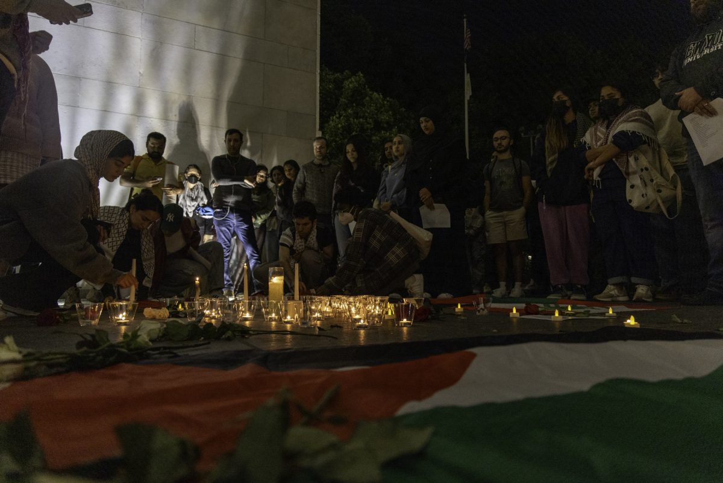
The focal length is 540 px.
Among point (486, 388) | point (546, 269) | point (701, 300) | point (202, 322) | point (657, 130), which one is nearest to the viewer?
point (486, 388)

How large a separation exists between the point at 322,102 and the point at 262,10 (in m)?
13.2

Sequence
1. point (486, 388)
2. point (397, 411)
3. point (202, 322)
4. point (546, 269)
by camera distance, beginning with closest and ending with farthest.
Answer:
point (397, 411), point (486, 388), point (202, 322), point (546, 269)

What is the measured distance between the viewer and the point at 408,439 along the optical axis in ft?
3.07

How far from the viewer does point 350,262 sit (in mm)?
4625

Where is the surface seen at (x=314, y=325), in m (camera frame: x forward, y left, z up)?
(3.02, 0.26, -0.47)

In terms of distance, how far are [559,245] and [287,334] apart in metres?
3.79

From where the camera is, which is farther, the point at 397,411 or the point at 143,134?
the point at 143,134

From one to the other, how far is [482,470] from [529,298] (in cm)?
520

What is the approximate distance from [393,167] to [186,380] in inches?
208

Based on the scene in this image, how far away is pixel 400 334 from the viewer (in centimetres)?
259

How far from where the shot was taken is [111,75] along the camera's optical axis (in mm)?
7773

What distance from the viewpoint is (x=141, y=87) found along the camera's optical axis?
26.3ft

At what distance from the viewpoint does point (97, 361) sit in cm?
165

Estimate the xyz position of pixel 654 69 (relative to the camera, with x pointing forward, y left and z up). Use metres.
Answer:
(5.51, -2.99, 1.76)

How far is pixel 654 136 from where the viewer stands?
15.9 ft

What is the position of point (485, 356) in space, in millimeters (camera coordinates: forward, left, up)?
(1625, -372, -344)

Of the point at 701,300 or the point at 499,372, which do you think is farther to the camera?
the point at 701,300

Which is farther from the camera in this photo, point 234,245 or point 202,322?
point 234,245

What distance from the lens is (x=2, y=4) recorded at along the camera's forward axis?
3.36m

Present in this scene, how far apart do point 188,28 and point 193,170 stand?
244 centimetres

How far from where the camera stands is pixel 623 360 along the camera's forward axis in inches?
68.9

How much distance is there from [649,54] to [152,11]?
1960 centimetres
